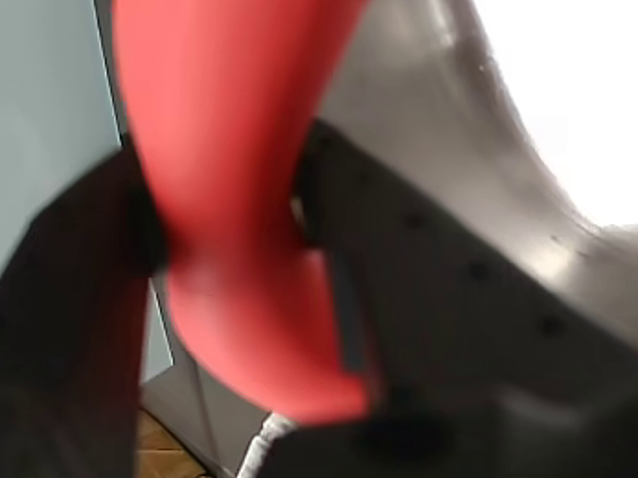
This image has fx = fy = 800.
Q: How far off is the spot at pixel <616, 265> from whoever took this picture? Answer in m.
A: 0.237
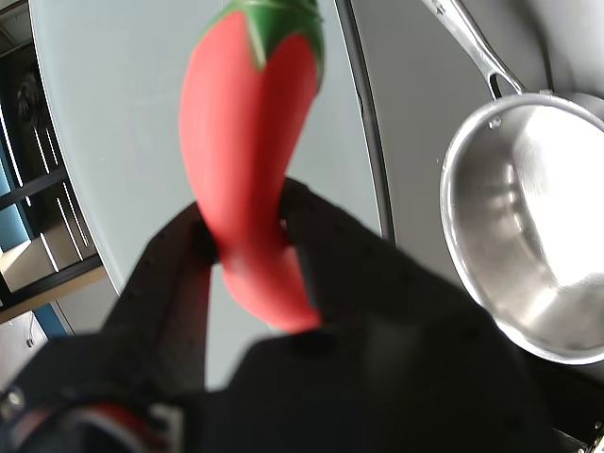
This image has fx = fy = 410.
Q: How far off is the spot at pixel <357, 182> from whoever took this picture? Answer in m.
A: 0.565
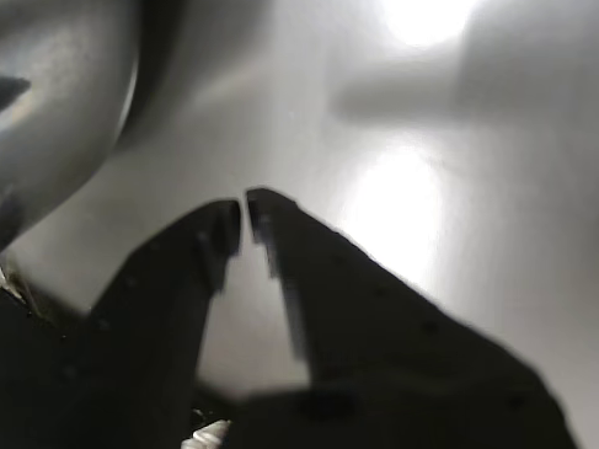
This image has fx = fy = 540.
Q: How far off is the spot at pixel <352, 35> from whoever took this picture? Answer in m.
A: 0.122
